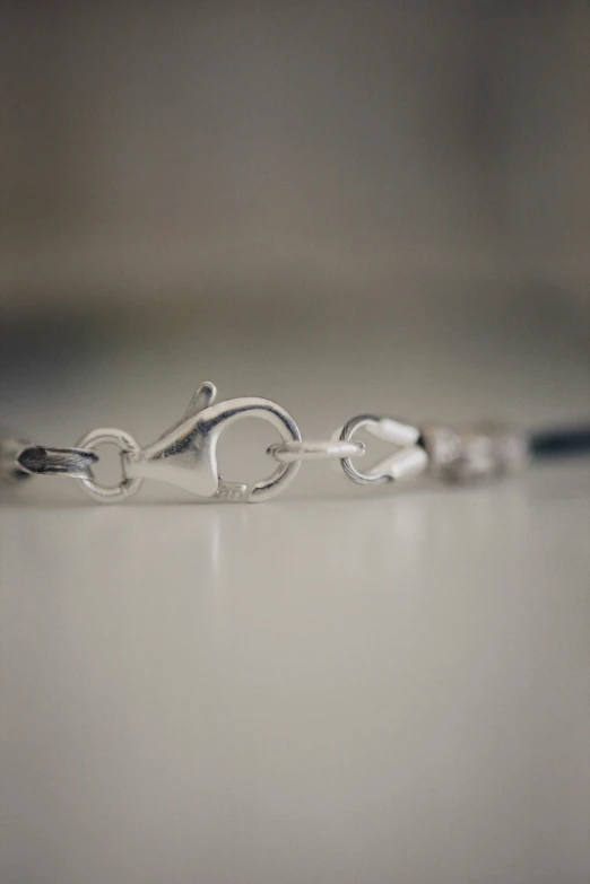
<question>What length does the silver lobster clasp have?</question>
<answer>about 1.2 centimeters</answer>
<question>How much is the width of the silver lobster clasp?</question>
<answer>about 0.8 centimeters</answer>
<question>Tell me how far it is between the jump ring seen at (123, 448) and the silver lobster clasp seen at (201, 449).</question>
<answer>about 0.6 centimeters</answer>
